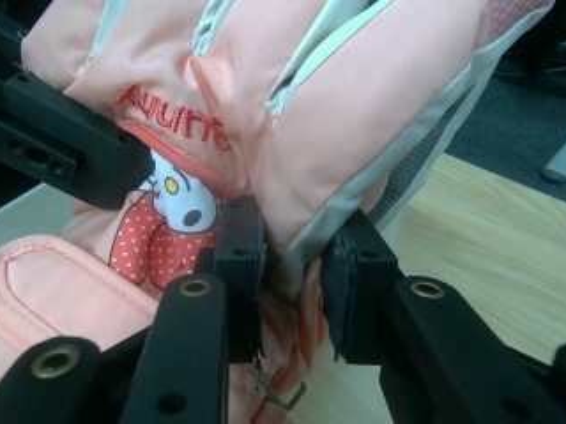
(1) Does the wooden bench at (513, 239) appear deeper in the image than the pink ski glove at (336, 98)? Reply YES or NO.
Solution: YES.
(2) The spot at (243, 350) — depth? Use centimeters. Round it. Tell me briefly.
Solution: 7 cm.
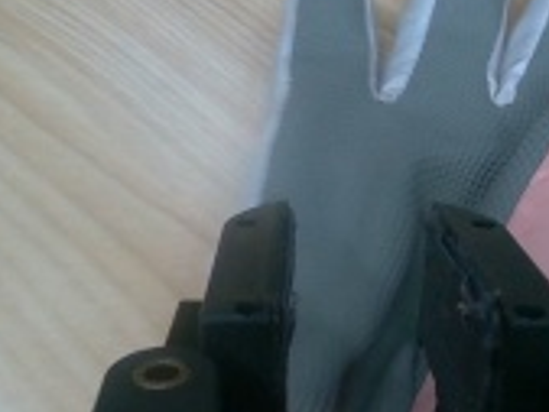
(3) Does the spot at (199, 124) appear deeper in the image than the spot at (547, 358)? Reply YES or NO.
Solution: YES.
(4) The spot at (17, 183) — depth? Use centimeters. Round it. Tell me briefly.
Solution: 18 cm.
